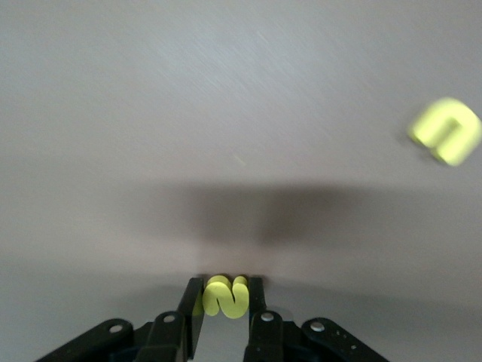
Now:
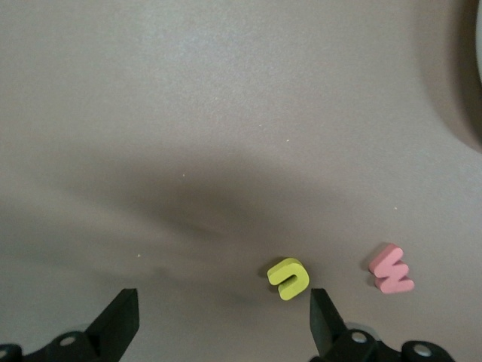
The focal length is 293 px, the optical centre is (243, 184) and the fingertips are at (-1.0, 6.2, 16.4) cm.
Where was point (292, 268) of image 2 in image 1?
[447, 110]
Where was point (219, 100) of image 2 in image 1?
out of view
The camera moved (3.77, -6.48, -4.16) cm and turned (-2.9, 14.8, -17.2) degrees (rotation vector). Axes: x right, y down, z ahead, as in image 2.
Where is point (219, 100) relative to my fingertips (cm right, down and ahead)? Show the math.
Match in image 1: out of view, so can't triangulate
Depth by eye ≈ 17.3 cm
Right of the camera = (x − centre x) × depth / focal length = (219 − 243) × 17.3 / 293 = -1.4 cm
Down from the camera = (y − centre y) × depth / focal length = (100 − 184) × 17.3 / 293 = -5.0 cm
Offset = (right, down, depth) − fingertips = (-1.4, -5.0, 17.3) − (-1.0, 6.2, 16.4) = (-0.4, -11.2, 0.9) cm
Between the fingers? no
